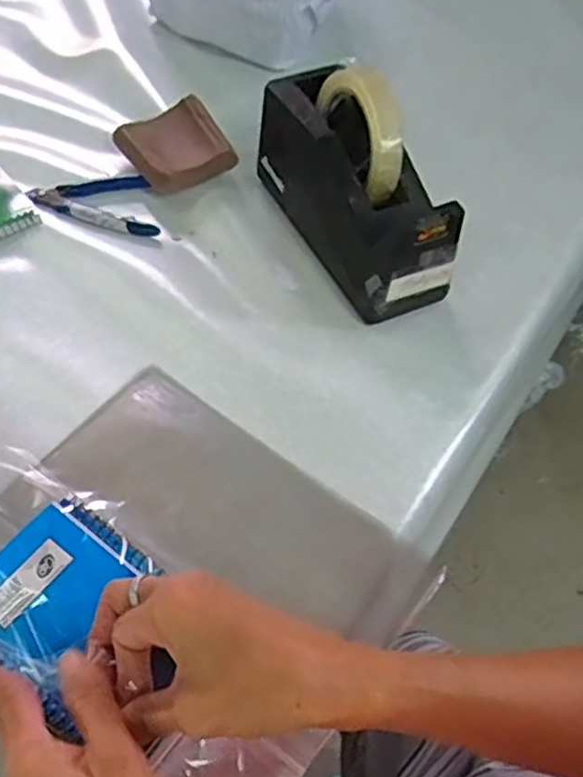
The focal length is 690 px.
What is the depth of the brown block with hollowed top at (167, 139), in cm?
61.7
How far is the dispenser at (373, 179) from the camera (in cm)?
53.8
